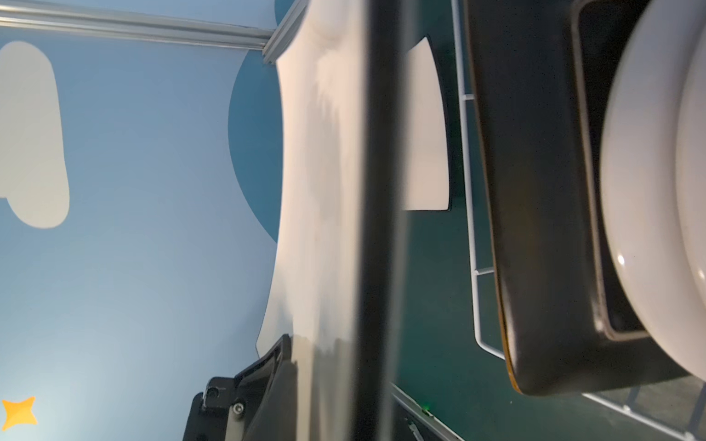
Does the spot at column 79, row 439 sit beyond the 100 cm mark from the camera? No
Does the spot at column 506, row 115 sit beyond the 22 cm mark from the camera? No
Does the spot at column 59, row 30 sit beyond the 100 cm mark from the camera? No
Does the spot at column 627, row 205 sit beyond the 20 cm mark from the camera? No
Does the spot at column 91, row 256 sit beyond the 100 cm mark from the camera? No
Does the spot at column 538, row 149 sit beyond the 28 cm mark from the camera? No
